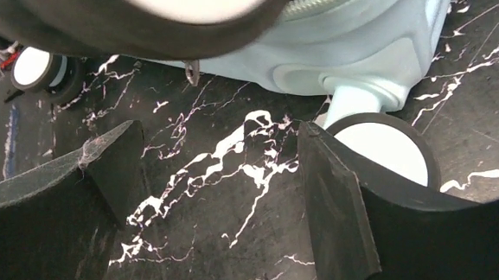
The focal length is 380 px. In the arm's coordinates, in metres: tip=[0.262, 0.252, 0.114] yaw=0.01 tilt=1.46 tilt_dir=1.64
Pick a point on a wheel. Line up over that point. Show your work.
Wheel: at (380, 136)
Going straight down, the gripper lands at: (307, 191)
Error right in the picture ~ 0.054 m
Error up in the picture ~ 0.003 m
Picture right, in the arm's axes = (cos(yaw), sin(yaw)) = (cos(0.01), sin(0.01)) = (1.000, 0.010)
Picture up, in the arm's axes = (-sin(yaw), cos(yaw)) = (-0.010, 1.000)
Move = error right * picture right + error up * picture up = 0.054 * (1.000, 0.010) + 0.003 * (-0.010, 1.000) = (0.054, 0.004) m
Goal = tip + move = (0.262, 0.252) + (0.054, 0.004) = (0.316, 0.256) m
Length of the move = sqrt(0.054**2 + 0.004**2) = 0.054 m
Already lined up (within 0.02 m)? 0.054 >= 0.02, so no
